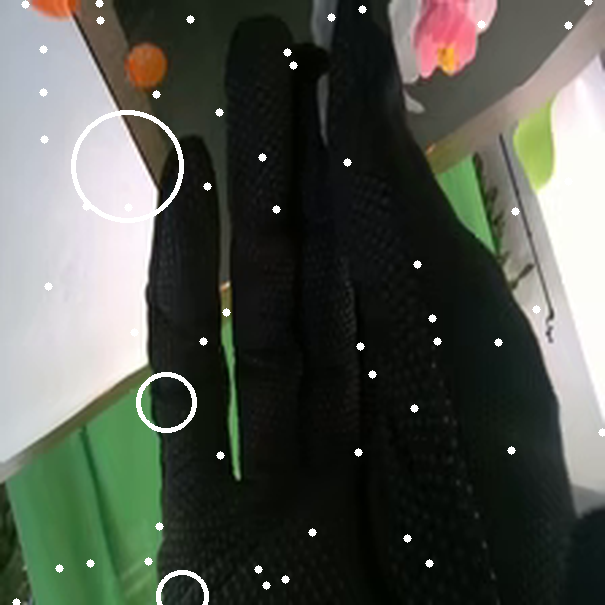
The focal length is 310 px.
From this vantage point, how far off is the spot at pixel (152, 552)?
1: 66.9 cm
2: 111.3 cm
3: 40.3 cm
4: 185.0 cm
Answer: 2
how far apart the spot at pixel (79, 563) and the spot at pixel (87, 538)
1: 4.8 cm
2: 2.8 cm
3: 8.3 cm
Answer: 1
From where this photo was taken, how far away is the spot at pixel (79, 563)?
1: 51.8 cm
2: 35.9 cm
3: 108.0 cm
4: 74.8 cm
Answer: 3
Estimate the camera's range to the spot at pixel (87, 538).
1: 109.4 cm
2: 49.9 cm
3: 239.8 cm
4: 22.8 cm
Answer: 1
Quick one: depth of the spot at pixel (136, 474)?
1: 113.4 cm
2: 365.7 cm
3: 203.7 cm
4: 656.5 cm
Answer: 1
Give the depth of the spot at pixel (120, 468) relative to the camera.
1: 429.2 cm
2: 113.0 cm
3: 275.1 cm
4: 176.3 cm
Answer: 2
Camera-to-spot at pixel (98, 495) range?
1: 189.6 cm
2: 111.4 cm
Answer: 2
